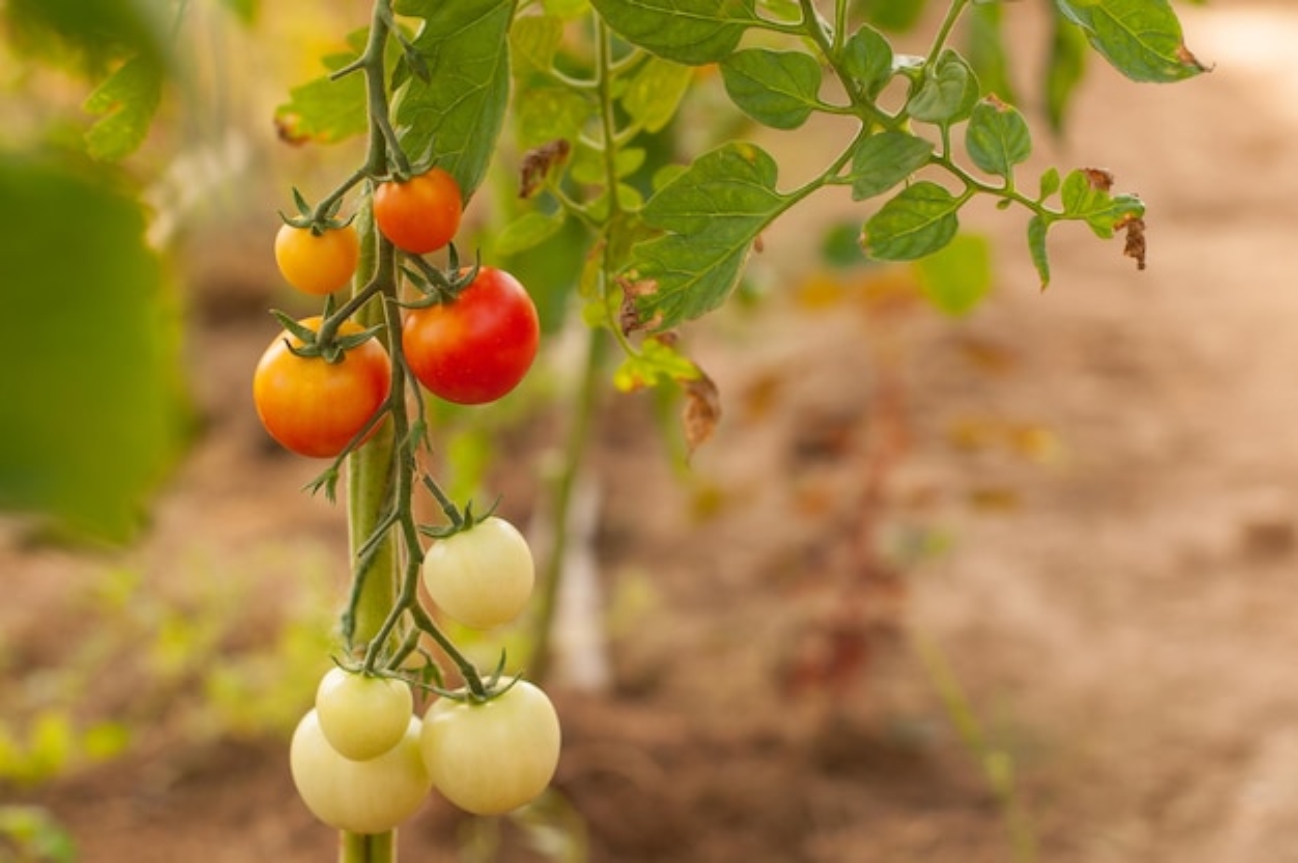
Determine whether the green tomato near [492, 749] is positioned at a distance of less than 110 cm from the camera. Reply YES or NO.
YES

please estimate depth for the pale green tomato near [357, 781]
59.7 cm

need distance the green tomato near [492, 749] to the cluster of tomatoes near [459, 567]
4.7 cm

Give the depth of the spot at pixel [662, 351] relative to the camera.
65.4 cm

depth check: the spot at pixel [129, 293] vs the spot at pixel [370, 565], which is farther
The spot at pixel [370, 565]

What's the distance from my viewpoint to the cluster of tomatoes near [459, 567]?
59.4 cm

Report the depth value at the spot at pixel [880, 131].
57.4 cm

